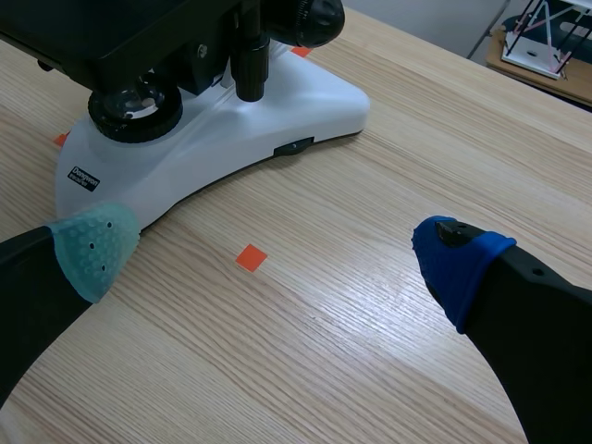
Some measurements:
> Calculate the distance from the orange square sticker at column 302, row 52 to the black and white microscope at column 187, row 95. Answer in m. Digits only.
0.207
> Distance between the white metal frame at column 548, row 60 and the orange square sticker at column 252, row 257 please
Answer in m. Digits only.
1.086
